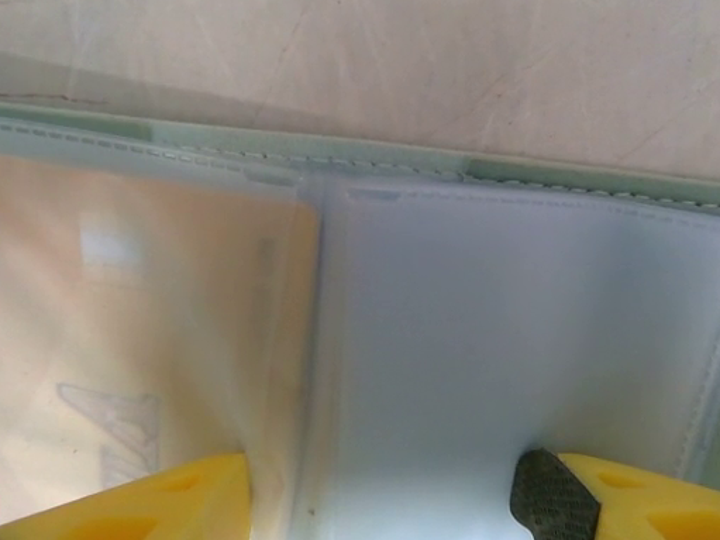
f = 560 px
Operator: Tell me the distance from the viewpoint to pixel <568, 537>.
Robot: It's roughly 3.0in from the lens.
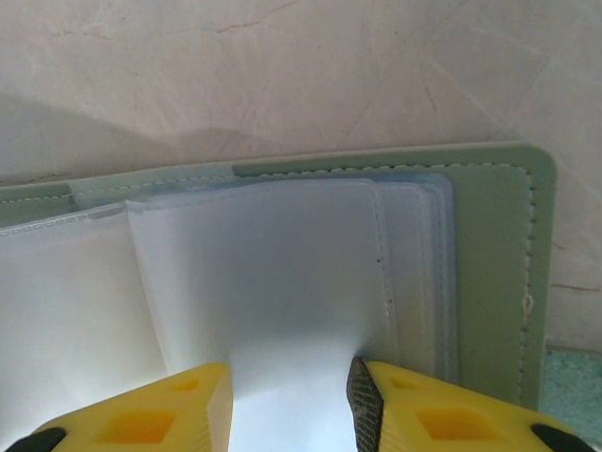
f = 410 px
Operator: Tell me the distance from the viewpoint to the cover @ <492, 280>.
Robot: It's roughly 3.1in from the lens.
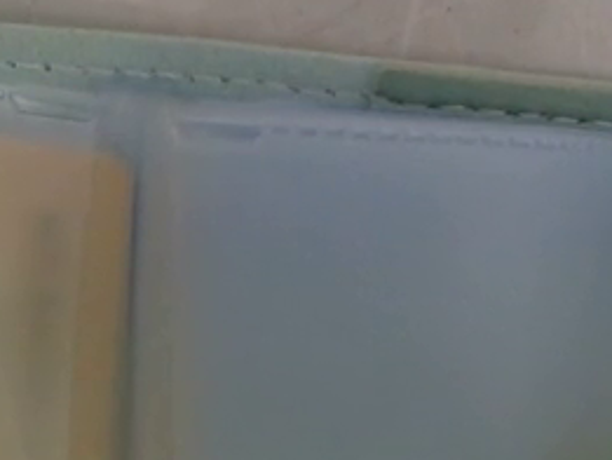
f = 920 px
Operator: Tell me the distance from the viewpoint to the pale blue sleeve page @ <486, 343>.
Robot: It's roughly 3.2in from the lens.
